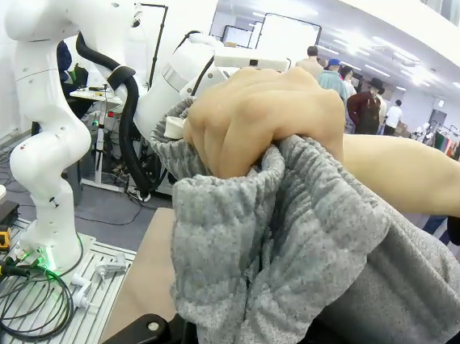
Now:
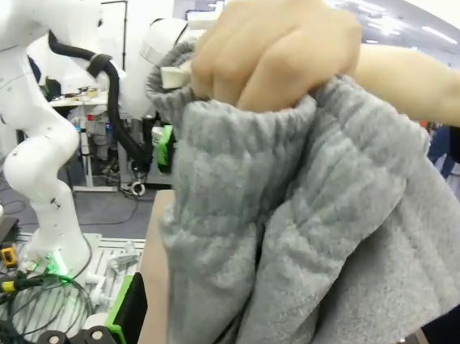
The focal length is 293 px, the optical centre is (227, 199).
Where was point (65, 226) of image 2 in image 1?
[61, 225]
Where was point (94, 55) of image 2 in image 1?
[117, 66]
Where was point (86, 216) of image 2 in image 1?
[89, 210]
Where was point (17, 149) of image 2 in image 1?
[25, 143]
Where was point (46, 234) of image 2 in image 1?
[41, 228]
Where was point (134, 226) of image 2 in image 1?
[132, 232]
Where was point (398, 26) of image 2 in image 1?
[429, 78]
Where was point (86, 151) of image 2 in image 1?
[101, 147]
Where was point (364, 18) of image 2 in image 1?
[398, 64]
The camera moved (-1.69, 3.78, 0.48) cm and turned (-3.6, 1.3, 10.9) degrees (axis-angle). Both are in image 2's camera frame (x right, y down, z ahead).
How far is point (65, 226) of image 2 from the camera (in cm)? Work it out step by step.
Match in image 1: (61, 225)
Lens distortion: too large to triangulate
Estimated depth: about 66.9 cm
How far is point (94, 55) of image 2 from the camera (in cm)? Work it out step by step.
Match in image 1: (117, 66)
Lens distortion: too large to triangulate
Estimated depth: about 43.2 cm
